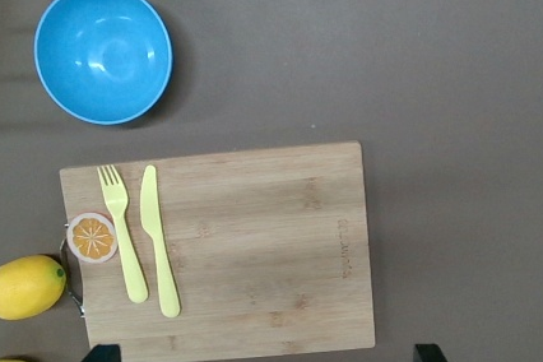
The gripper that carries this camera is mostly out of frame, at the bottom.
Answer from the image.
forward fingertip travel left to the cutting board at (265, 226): 37.8cm
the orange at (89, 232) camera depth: 54.4cm
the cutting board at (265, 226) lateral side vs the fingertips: left
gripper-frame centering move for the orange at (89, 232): left: 22.2cm; down: 4.2cm
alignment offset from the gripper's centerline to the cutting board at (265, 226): left: 2.8cm; down: 3.4cm
